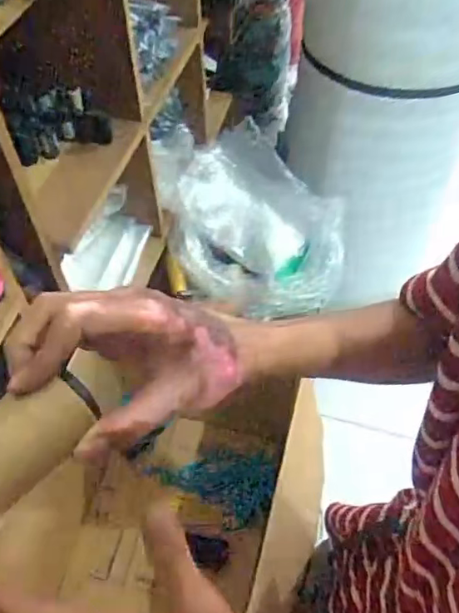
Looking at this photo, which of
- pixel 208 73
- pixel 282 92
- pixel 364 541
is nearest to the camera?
pixel 364 541

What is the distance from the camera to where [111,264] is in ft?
3.838

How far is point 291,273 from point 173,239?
0.259 metres

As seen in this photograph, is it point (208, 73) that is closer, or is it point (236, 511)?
point (236, 511)

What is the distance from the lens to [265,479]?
3.423 ft

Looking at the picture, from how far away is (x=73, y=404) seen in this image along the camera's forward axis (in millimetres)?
274

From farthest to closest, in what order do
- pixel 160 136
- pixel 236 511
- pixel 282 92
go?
pixel 282 92, pixel 160 136, pixel 236 511

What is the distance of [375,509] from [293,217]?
2.551ft

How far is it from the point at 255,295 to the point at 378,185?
54.0 centimetres

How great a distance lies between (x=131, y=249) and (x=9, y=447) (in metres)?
0.944

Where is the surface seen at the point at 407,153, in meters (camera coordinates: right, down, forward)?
(0.440, -0.379, 1.439)

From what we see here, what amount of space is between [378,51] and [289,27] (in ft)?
1.952

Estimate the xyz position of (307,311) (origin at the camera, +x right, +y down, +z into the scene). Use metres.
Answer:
(0.160, 0.013, 1.175)

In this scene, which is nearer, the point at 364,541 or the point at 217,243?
the point at 364,541

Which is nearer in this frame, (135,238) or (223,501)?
(223,501)

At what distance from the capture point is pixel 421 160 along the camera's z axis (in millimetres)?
1461

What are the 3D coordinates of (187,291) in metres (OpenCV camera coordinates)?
(-0.096, -0.031, 1.223)

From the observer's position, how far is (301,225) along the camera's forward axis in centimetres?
122.4

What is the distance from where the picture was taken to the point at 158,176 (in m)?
1.150

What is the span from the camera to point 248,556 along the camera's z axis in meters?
0.970

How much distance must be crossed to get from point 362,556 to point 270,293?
2.132 ft

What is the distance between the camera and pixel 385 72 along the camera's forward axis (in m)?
1.224

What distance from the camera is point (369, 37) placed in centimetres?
113.0
